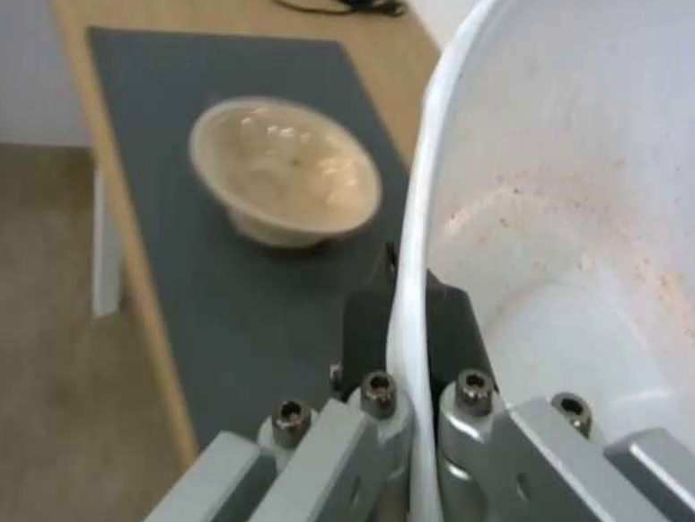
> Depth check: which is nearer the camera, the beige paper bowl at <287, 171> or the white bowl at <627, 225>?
white bowl
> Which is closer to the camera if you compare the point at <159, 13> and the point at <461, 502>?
point at <461, 502>
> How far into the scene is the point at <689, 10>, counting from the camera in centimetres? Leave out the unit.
16.8
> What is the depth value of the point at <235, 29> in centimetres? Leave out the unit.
67.6
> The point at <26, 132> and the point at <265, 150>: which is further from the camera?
point at <26, 132>
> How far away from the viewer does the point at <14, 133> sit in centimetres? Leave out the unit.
121.2
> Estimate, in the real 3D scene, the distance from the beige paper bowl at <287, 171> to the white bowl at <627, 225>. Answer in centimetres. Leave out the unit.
39.7
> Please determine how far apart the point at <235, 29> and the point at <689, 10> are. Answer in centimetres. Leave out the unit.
62.2
